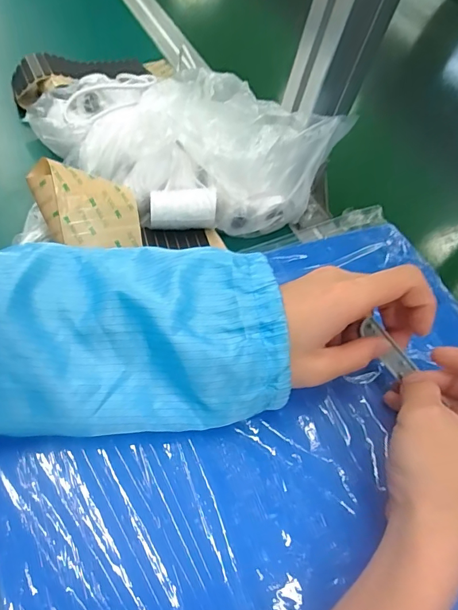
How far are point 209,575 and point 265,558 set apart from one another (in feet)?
0.13

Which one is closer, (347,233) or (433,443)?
(433,443)

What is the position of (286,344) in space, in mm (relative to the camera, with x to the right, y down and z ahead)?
(32, 30, 280)

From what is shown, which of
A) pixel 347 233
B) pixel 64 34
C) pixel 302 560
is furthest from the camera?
pixel 64 34

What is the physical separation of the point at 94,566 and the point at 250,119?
36.9 cm

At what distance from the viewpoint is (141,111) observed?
40.6 centimetres

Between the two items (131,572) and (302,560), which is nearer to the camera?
(131,572)

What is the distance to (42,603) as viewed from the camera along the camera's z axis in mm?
192

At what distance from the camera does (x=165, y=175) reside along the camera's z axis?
392mm

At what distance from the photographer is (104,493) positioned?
243mm

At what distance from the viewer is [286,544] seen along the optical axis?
9.88 inches

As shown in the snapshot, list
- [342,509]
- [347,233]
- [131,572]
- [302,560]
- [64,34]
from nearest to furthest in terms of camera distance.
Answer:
1. [131,572]
2. [302,560]
3. [342,509]
4. [347,233]
5. [64,34]

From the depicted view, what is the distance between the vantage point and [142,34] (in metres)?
0.79

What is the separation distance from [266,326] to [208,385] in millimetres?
52

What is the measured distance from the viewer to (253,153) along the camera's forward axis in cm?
38.3

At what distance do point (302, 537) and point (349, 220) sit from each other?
0.30 m

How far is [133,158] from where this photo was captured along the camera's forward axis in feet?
1.29

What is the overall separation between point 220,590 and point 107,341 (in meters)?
0.17

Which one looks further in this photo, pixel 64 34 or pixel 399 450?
pixel 64 34

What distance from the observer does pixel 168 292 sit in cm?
28.7

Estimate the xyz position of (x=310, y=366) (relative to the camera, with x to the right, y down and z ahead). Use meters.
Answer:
(0.049, 0.046, 0.291)

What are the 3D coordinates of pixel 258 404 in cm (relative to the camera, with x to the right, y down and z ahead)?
(1.7, 7.1, 28.3)

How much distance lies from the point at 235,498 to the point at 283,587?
0.06 m
